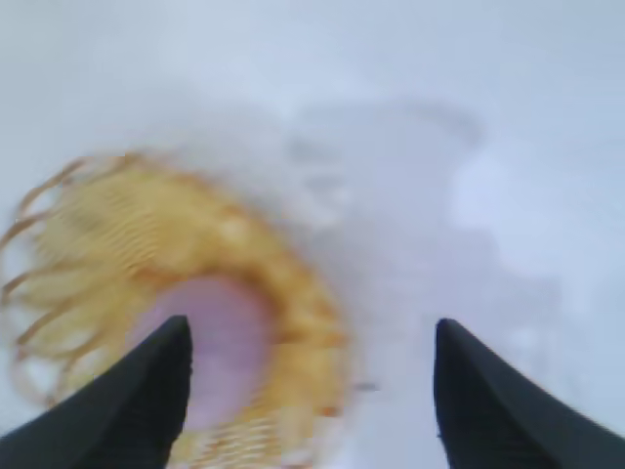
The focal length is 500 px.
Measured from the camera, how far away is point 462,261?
9.60 inches

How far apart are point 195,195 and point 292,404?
0.117m

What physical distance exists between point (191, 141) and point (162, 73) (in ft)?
0.122

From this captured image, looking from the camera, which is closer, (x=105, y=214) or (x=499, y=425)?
(x=499, y=425)

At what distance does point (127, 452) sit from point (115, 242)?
195 mm

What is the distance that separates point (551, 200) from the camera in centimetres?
23.6

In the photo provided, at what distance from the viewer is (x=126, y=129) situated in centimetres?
26.3

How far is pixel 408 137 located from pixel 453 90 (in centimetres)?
3.0

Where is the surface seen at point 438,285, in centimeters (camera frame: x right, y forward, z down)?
(6.1, 24.7, 3.1)

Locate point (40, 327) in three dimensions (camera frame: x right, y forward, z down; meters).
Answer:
(-0.149, 0.273, 0.056)

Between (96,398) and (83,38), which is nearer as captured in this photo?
(96,398)

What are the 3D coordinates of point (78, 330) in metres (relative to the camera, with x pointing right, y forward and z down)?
(-0.126, 0.270, 0.057)

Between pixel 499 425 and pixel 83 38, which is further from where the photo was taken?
pixel 83 38

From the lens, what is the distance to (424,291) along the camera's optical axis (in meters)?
0.248

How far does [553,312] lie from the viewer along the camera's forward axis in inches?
9.45

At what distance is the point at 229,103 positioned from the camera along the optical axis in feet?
0.832

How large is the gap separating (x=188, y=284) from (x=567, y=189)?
18.8cm

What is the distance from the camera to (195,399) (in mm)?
240

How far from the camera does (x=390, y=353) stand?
0.830 feet

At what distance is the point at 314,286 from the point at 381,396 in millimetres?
65

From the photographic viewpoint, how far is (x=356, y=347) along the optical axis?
25.4 cm
